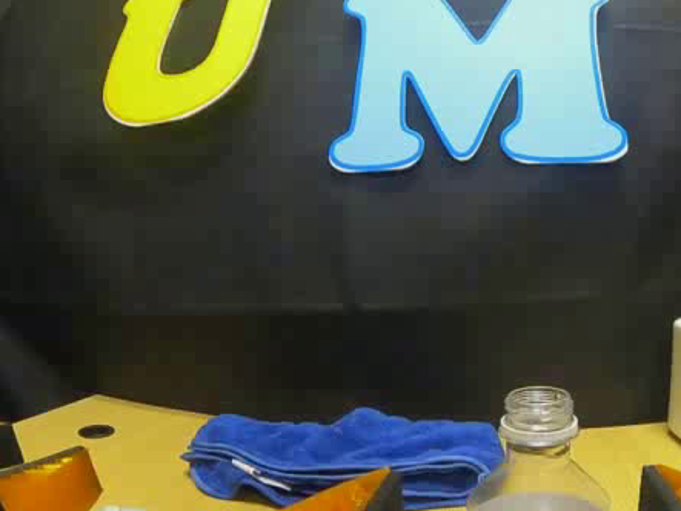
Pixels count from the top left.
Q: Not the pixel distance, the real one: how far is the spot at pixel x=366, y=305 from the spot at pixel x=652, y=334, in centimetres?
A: 38.1 centimetres
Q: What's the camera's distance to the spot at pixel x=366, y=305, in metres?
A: 0.650 metres
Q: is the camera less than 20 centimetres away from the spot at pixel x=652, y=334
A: nope
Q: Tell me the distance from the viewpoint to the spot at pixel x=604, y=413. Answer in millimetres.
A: 553 millimetres
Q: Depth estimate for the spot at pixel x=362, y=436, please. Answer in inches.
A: 20.2 inches
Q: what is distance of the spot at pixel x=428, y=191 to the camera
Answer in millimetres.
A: 630 millimetres
